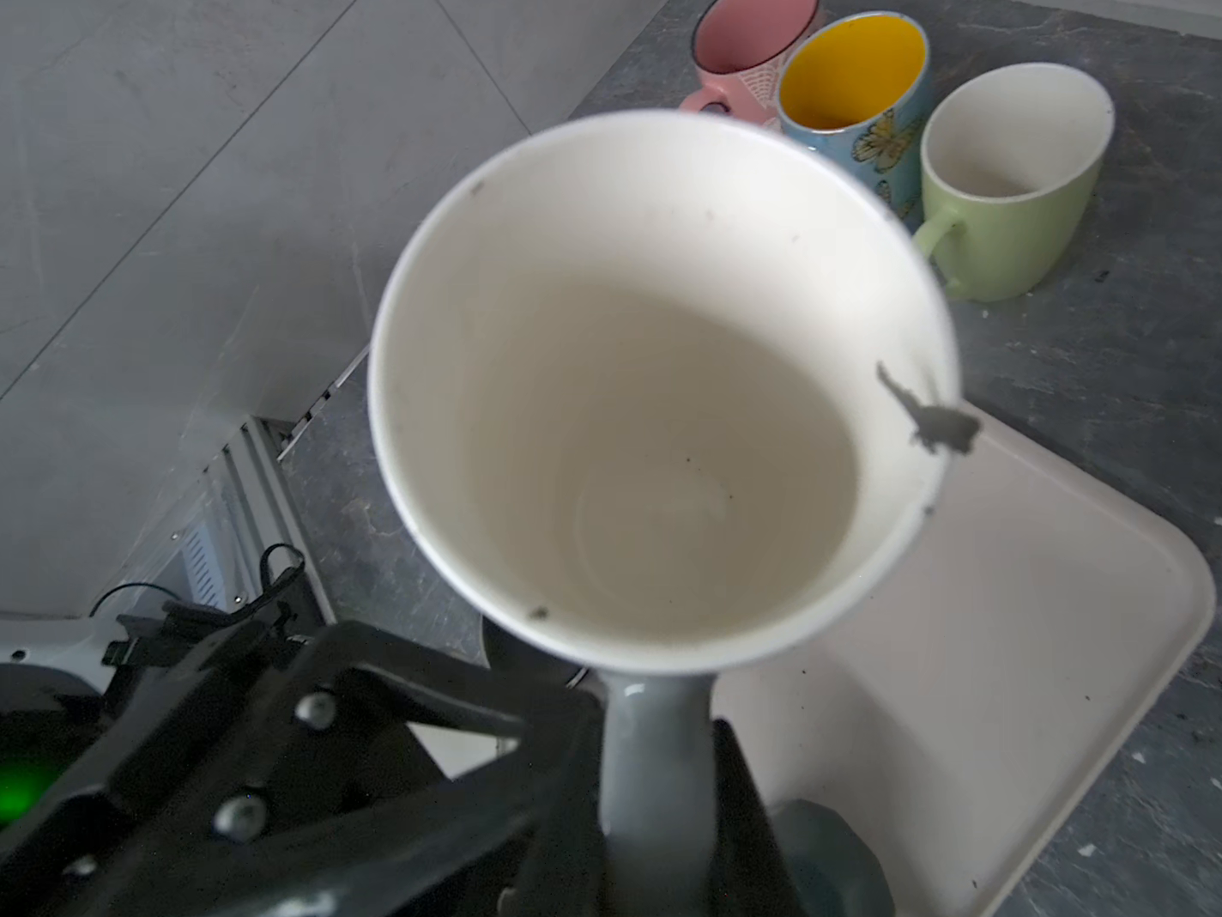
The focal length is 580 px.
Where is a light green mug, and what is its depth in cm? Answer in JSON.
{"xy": [1016, 140], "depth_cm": 32.0}
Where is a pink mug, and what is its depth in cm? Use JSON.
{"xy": [764, 15], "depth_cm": 40.3}
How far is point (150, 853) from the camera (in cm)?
9.4
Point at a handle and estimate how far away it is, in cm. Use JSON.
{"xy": [656, 737], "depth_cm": 7.3}
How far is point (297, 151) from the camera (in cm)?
55.2
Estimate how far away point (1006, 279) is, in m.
0.335
